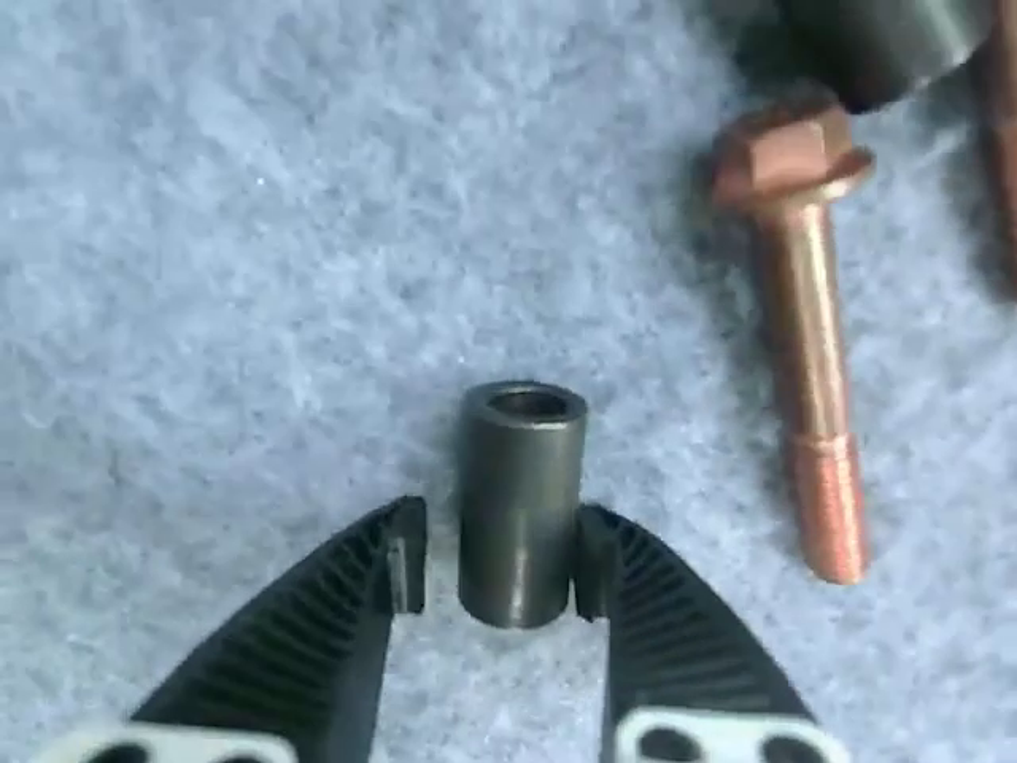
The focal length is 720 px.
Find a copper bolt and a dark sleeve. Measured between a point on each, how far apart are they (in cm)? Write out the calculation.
Copper bolt: at (809, 340), depth: about 9.5 cm
Dark sleeve: at (523, 468), depth: about 9.4 cm
Difference in the image plane: about 4.1 cm
Depth difference = 9.5 - 9.4 = 0.1 cm
Distance = sqrt(difference in the image plane^2 + depth difference^2) = sqrt(4.1^2 + 0.1^2) = 4.1 cm
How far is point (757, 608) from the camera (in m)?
0.120
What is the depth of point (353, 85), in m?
0.090
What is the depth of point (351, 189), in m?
0.094
